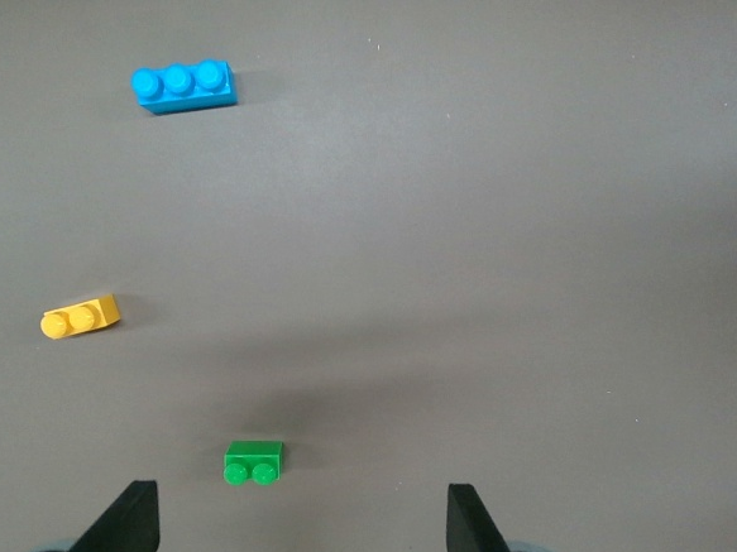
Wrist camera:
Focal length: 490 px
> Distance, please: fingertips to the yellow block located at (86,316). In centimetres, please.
The fingertips are 43.6 cm from the yellow block located at (86,316).
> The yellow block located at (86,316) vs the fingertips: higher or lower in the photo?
In the photo, the yellow block located at (86,316) appears higher than the fingertips.
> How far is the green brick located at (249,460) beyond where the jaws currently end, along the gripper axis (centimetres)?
About 38.1 cm along the axis.
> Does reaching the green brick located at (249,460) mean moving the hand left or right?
The green brick located at (249,460)? left.
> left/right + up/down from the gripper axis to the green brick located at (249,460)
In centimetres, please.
The in-plane displacement from the gripper axis to the green brick located at (249,460) amounts to 8.9 cm to the left and 14.5 cm down.
